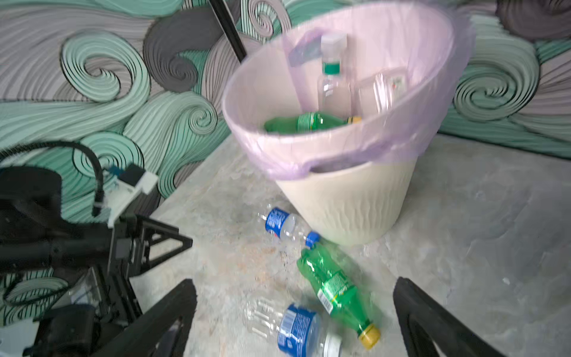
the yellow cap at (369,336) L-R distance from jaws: 10.7cm right
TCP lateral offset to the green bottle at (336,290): 6.8cm right
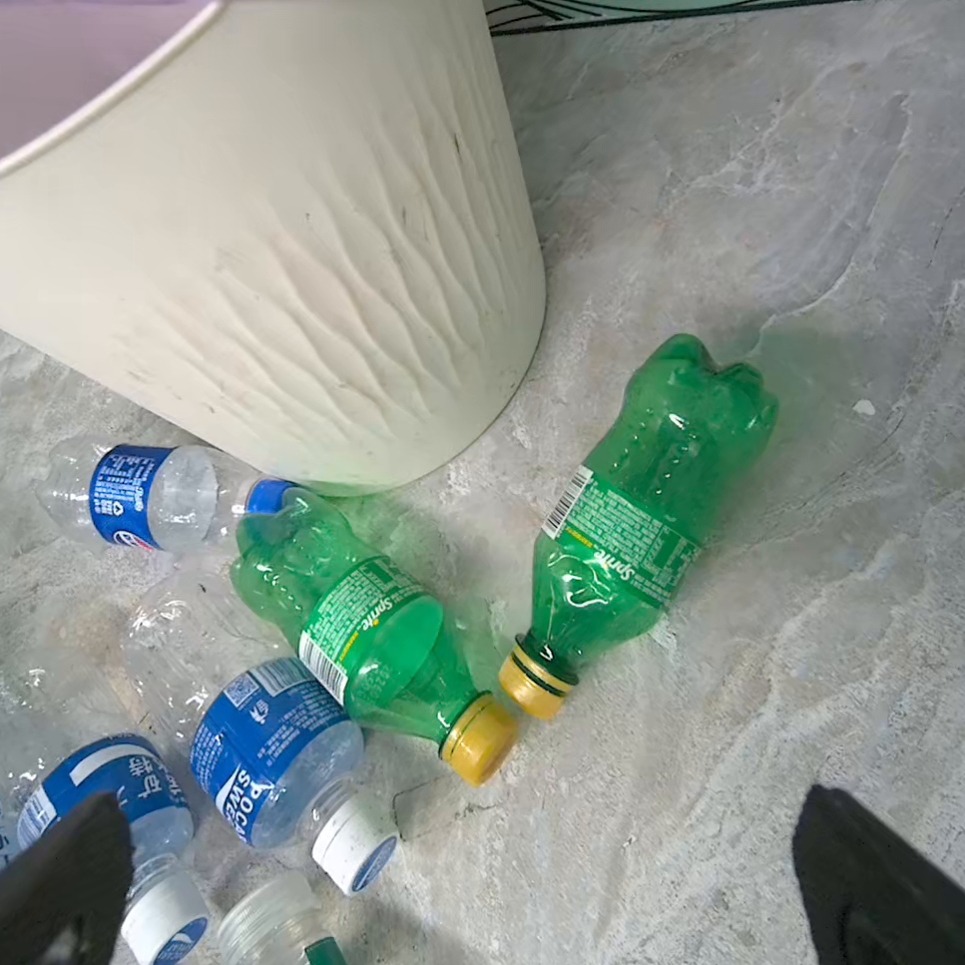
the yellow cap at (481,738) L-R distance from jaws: 1.1cm right
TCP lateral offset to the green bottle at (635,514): 7.2cm right
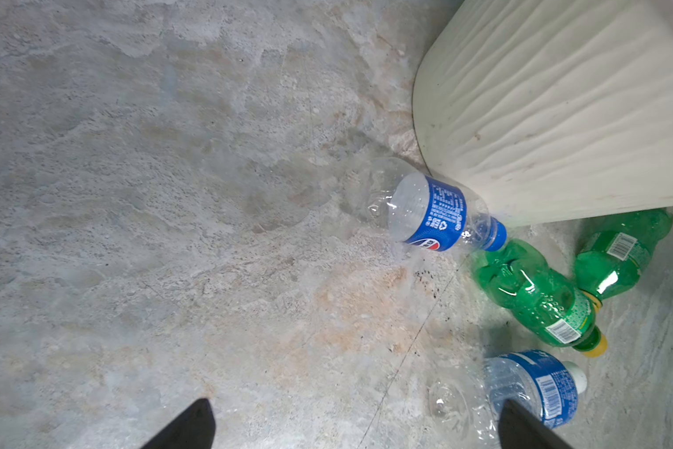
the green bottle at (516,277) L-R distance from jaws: 15.0cm right
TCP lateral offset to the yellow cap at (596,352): 25.8cm right
